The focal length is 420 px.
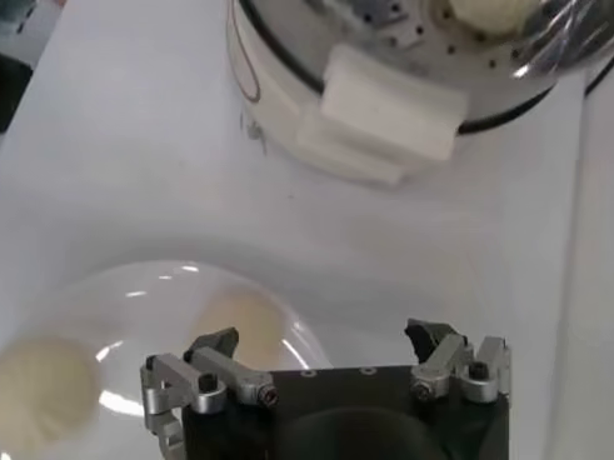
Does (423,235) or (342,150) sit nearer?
(342,150)

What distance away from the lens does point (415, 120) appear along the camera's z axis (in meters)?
0.238

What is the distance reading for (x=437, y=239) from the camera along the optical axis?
0.446 m

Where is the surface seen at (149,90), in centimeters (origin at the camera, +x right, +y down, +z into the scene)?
(-15.8, -14.0, 41.5)

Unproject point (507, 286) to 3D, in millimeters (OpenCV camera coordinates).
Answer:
(217, 62, 449)

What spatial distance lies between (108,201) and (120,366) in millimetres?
151

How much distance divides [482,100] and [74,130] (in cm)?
35.8

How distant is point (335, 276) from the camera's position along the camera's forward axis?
16.44 inches

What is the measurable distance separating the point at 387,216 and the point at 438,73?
21.8 cm

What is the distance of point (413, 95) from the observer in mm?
237

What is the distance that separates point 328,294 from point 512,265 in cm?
21.0

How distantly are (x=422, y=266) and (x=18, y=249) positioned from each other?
385 millimetres

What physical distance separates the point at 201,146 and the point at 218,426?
0.327 meters

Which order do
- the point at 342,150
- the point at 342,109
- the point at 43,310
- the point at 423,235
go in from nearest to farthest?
the point at 342,109, the point at 342,150, the point at 43,310, the point at 423,235

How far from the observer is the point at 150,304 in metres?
0.367

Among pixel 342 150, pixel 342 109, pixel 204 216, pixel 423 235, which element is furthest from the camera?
pixel 423 235

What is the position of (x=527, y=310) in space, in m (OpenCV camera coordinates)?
(0.238, 0.087, 0.448)

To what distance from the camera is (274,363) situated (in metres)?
0.379

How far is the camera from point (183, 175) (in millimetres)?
406

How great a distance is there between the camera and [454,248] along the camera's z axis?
0.448 metres

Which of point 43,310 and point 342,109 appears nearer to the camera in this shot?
point 342,109

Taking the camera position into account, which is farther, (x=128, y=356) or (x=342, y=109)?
(x=128, y=356)

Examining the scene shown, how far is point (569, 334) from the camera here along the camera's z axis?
1.456 ft
